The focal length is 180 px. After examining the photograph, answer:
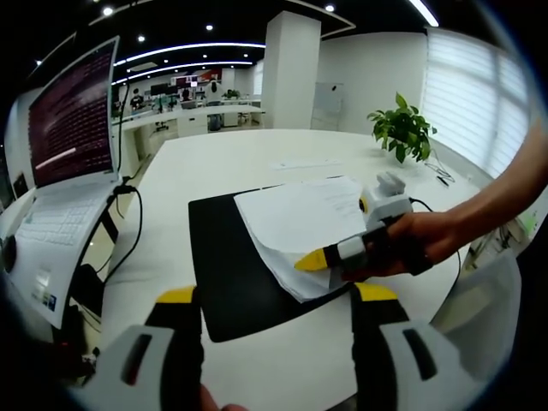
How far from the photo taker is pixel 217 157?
649 mm

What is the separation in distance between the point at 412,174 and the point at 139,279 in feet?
3.566

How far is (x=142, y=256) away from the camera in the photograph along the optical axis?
256 mm

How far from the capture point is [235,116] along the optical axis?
4.609 m

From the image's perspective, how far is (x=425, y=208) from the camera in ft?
1.496

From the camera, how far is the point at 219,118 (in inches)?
164.56

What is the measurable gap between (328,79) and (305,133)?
286.3 cm

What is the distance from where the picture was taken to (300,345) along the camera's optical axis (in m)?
0.174

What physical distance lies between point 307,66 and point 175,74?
18.324ft

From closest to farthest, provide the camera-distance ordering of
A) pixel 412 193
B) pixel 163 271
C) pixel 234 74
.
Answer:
pixel 163 271 → pixel 412 193 → pixel 234 74

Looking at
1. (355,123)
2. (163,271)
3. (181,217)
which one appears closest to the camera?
(163,271)

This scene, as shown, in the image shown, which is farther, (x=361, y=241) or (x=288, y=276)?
(x=288, y=276)

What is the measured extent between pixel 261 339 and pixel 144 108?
597.1cm

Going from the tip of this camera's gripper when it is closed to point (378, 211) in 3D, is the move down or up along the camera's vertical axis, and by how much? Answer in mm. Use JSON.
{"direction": "up", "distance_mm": 50}

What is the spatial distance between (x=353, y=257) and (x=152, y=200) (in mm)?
467

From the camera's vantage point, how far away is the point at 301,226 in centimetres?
35.2

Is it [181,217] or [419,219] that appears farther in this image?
[181,217]

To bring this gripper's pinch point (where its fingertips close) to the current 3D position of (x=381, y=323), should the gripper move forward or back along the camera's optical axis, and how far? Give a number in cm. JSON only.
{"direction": "back", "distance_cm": 6.0}

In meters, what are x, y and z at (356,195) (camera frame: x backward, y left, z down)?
(-0.459, -0.219, -0.027)

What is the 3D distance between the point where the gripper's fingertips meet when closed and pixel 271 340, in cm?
12.7

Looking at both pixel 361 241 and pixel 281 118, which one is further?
pixel 281 118

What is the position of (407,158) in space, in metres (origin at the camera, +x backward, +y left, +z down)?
(-0.964, -0.891, -0.318)

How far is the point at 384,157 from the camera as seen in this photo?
856mm

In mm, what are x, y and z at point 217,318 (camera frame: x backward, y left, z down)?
(-196, 78, 150)

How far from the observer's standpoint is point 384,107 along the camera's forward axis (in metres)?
2.087

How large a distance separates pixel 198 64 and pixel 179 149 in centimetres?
712.7

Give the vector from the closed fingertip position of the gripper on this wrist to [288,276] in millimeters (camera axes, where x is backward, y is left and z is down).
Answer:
(-142, -16, 49)
